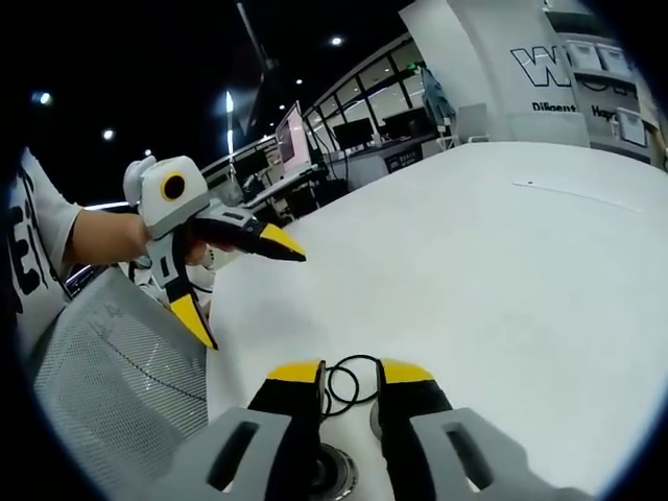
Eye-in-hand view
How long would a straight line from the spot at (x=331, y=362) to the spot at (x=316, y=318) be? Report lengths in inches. 2.6 in
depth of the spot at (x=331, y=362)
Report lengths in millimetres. 171 mm
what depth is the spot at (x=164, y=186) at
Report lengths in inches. 5.7 in
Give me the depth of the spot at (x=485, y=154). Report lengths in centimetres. 56.9 cm
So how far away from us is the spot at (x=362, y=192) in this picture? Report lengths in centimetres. 62.5 cm
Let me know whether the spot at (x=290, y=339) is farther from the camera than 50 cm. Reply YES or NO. NO
